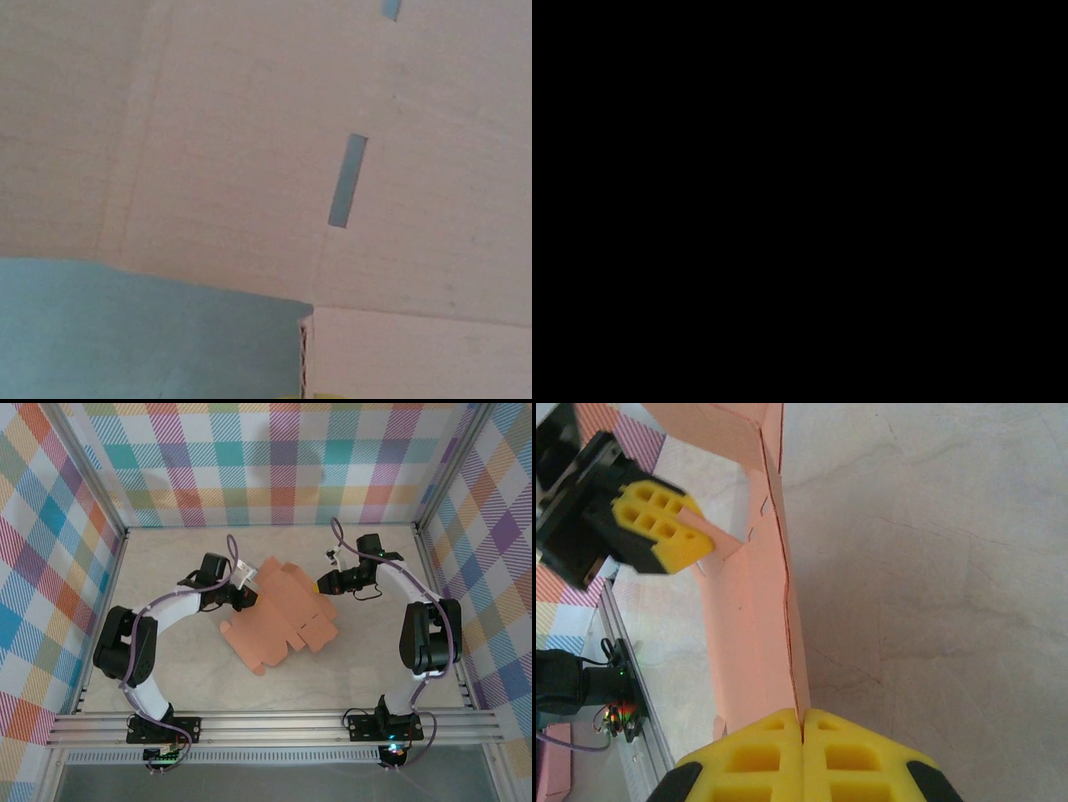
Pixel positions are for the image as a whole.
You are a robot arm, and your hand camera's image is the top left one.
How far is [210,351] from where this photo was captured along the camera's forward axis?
191 mm

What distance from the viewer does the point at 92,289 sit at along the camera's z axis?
189 mm

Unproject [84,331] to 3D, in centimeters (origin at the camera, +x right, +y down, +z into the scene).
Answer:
(-6.4, 4.7, 18.2)

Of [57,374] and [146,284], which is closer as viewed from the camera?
[57,374]

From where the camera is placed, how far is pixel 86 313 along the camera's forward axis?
0.185 m

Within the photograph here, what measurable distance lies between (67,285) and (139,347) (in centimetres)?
3.4

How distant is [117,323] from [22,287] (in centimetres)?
3.4

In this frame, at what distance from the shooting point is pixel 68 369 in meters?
0.176

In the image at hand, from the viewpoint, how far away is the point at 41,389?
0.171 metres

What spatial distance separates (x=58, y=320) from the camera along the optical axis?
0.182 meters

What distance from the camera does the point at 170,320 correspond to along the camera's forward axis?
0.631ft

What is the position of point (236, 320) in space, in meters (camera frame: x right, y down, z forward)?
(-0.011, 0.047, 0.199)

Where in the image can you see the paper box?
(480, 152)

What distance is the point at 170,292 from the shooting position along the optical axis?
19.7 cm

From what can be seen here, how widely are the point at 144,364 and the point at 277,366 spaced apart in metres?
0.049
